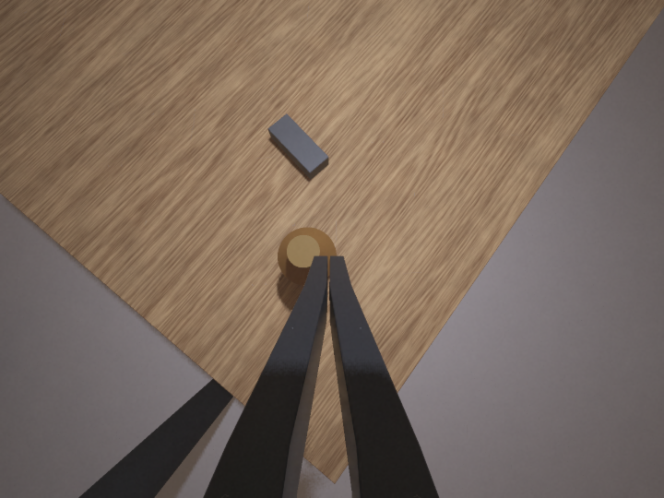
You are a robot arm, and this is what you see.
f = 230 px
how far away is the bottle at pixel (303,253) from pixel (77,30)
58.3 cm
What's the front-to-back distance from the bottle at pixel (303,253) to pixel (77,30), relative to the camera?
18.2 cm
Give the depth of the block at pixel (299,146) relative to the camera.
34.5 cm
